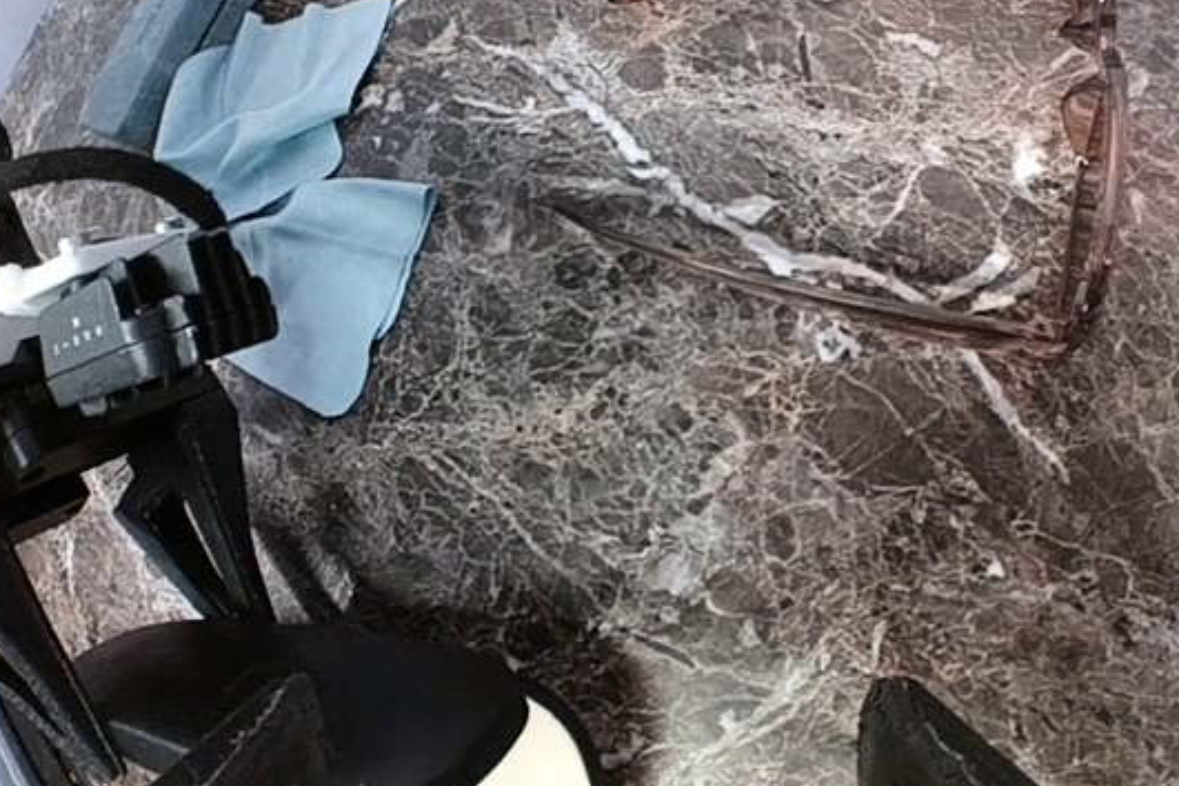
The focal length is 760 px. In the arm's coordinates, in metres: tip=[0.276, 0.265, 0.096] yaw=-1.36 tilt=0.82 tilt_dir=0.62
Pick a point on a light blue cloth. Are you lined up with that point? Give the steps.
Light blue cloth: pixel (256, 105)
Where the gripper would land, going straight down: (735, 651)
Error right in the image ≈ -0.189 m
Error up in the image ≈ 0.203 m
Image right, in the arm's axes = (cos(yaw), sin(yaw)) = (cos(-1.36), sin(-1.36)) = (0.209, -0.978)
Image up, in the arm's axes = (-sin(yaw), cos(yaw)) = (0.978, 0.209)
Move = error right · image right + error up · image up = -0.189 · (0.209, -0.978) + 0.203 · (0.978, 0.209) = (0.159, 0.227) m
Target = tip + move = (0.276, 0.265) + (0.159, 0.227) = (0.435, 0.492) m
Distance to move = √(0.159² + 0.227²) = 0.277 m
Lined up (within 0.02 m)? 0.277 ≥ 0.02, so no
